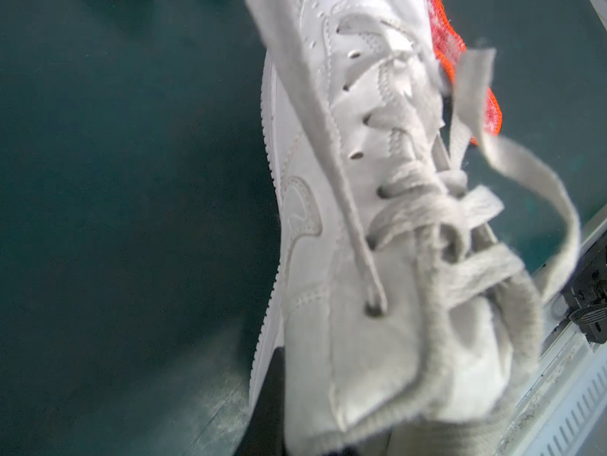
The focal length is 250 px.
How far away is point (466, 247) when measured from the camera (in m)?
0.064

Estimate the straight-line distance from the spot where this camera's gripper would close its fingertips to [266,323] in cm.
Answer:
4.0

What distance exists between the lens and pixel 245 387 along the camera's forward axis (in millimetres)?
173

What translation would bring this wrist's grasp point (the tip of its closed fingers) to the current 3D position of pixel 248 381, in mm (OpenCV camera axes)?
(-35, 49, 78)

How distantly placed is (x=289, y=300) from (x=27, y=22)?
24.6 cm

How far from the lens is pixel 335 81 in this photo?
93 mm

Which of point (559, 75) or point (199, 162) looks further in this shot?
point (559, 75)

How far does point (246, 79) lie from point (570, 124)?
0.399 meters

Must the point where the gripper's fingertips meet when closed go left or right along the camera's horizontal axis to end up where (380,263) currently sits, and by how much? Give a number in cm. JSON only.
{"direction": "right", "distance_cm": 2.2}

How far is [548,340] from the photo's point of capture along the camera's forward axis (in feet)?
0.836

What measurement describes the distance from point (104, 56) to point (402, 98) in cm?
20.5

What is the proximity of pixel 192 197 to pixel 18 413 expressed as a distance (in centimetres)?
14.4

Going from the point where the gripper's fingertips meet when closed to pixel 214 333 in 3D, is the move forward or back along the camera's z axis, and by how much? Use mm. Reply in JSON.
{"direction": "forward", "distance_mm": 75}

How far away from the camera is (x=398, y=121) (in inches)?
3.26

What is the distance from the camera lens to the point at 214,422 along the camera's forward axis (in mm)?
164

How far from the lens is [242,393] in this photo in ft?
0.563

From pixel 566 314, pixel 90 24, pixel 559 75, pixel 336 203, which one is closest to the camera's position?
pixel 336 203

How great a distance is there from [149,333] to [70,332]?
0.138 feet

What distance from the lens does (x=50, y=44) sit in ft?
0.532

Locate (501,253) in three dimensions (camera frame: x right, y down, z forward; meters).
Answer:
(0.048, 0.006, 0.064)

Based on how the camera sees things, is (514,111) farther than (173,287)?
Yes

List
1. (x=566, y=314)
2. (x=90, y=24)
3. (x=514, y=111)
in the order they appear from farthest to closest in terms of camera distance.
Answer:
(x=514, y=111) > (x=566, y=314) > (x=90, y=24)

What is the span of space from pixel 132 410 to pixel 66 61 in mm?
215

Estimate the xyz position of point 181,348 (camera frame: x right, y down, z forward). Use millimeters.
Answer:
(-79, 73, 164)

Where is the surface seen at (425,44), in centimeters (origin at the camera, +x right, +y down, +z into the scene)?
(5.0, -7.2, 10.6)

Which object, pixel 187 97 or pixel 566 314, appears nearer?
pixel 187 97

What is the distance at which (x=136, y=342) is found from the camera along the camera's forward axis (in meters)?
0.157
